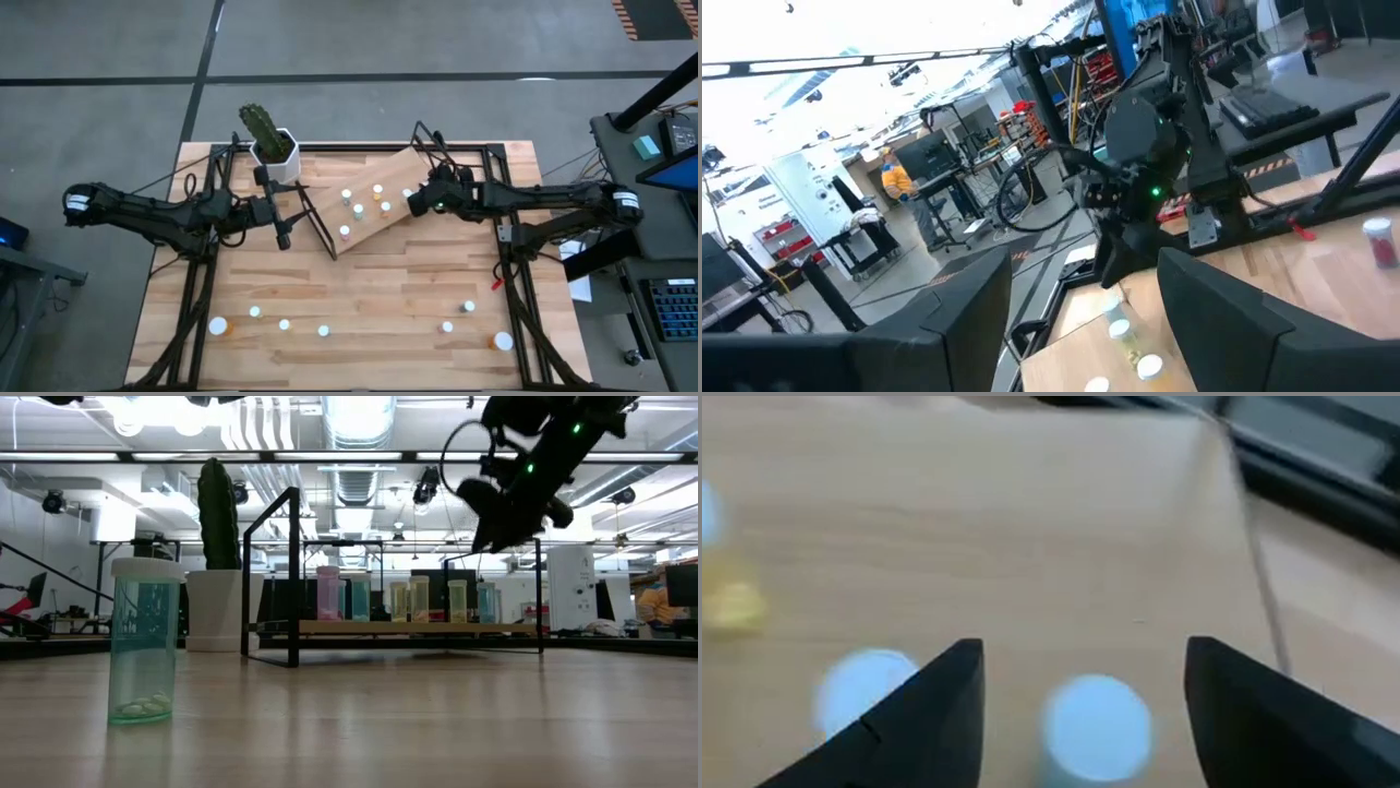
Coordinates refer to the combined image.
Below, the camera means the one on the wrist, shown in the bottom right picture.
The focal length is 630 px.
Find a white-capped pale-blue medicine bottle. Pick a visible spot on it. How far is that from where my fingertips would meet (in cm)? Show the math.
Where the fingertips would meet: at (1099, 668), depth ≈ 10.9 cm
White-capped pale-blue medicine bottle: at (1094, 734), depth ≈ 14.9 cm
Forward = object depth - fingertip depth = 14.9 - 10.9 = 4.0 cm
Right of the fingertips ≈ 0.3 cm
Down from the fingertips ≈ 2.3 cm
Distance = sqrt(forward^2 + right^2 + down^2) = sqrt(4.0^2 + 0.3^2 + 2.3^2) = 4.6 cm
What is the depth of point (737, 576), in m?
0.23
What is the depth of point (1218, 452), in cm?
27.7
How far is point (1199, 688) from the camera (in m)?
0.10
